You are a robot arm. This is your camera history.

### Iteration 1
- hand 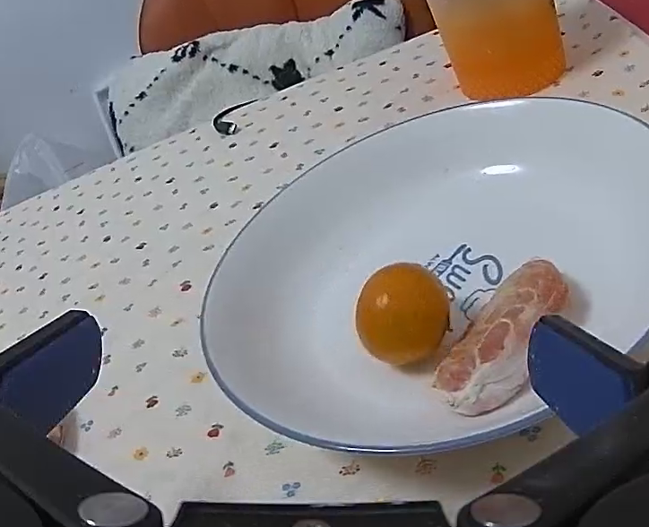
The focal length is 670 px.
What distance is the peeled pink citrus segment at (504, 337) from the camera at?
22.3 cm

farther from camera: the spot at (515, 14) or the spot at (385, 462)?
The spot at (515, 14)

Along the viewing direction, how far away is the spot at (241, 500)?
24.8 cm

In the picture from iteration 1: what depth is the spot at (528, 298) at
23.3 cm

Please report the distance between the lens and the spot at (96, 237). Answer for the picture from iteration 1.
48.6 cm


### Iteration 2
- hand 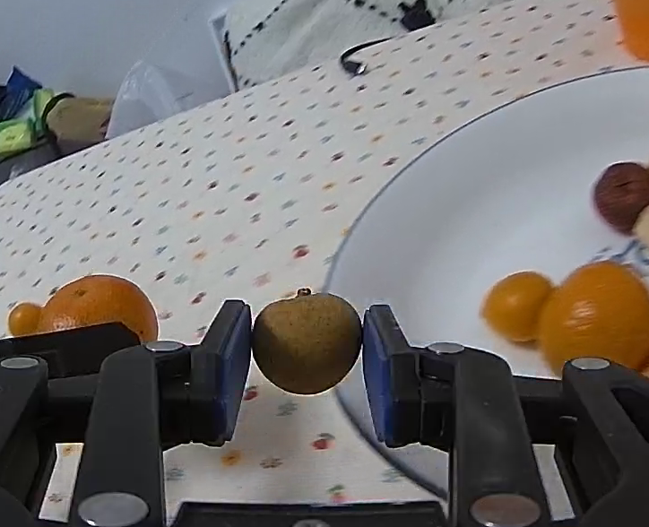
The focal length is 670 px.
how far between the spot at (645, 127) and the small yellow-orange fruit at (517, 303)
10.6 cm

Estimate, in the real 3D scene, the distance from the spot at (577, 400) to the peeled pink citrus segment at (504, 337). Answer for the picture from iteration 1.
11.3 cm

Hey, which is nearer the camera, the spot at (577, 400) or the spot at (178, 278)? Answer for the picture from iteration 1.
The spot at (577, 400)


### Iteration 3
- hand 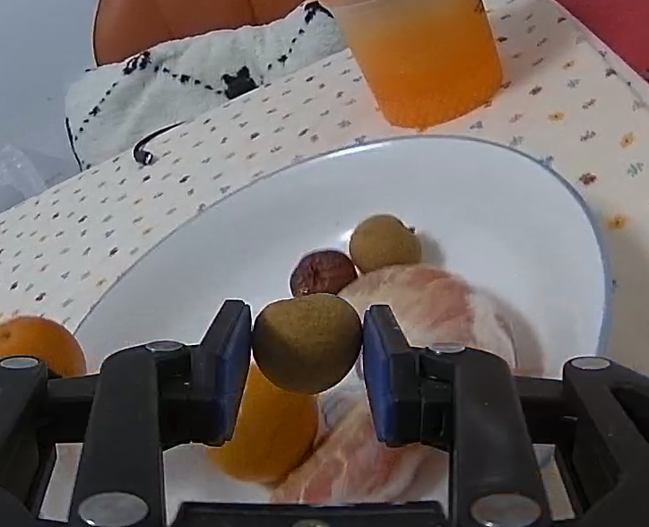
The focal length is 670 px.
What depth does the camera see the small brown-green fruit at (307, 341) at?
13.5 cm


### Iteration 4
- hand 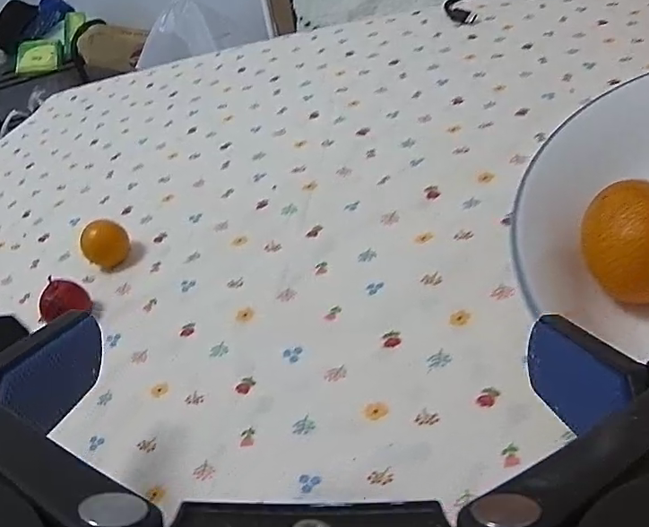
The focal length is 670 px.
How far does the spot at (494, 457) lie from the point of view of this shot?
19.6 cm

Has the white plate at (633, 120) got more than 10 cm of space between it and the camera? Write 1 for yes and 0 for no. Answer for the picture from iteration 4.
1

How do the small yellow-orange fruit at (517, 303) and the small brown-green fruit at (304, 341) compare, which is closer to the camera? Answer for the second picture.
The small brown-green fruit

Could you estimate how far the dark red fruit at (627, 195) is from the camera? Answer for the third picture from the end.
23.2 cm

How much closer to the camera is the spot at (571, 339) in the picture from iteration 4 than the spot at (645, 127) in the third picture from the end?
14.1 cm

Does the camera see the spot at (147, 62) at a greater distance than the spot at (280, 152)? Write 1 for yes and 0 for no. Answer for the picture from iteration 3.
1

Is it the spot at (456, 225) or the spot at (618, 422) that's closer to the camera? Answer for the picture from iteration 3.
The spot at (618, 422)

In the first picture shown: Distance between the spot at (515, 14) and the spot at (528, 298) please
21.8 cm

